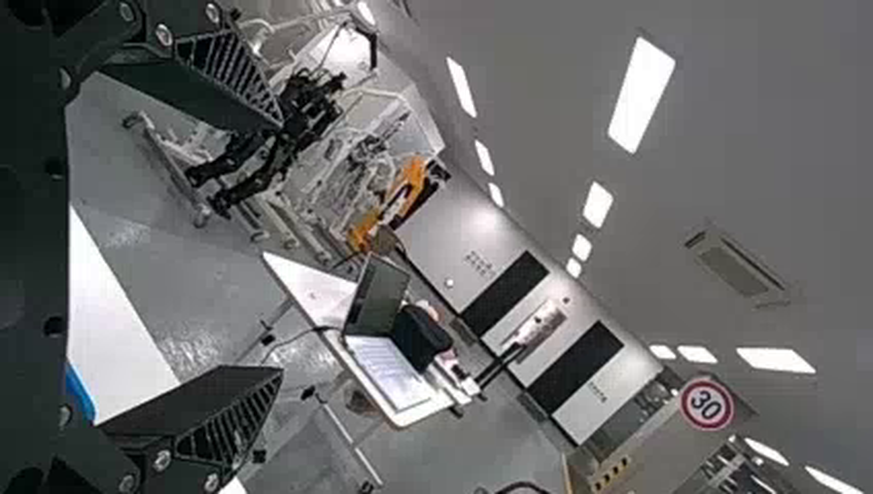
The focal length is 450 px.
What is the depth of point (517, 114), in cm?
518.8
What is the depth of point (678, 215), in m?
3.98
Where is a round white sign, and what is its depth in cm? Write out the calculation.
Location: (707, 400)
Endpoints: (682, 404), (734, 404)
Size in pixels = 734 - 682 = 52 px
True size ≈ 46.9 cm
Depth = focal length * true size / size in pixels = 450 * 46.9 / 52 = 405.9 cm
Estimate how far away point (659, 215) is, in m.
4.27
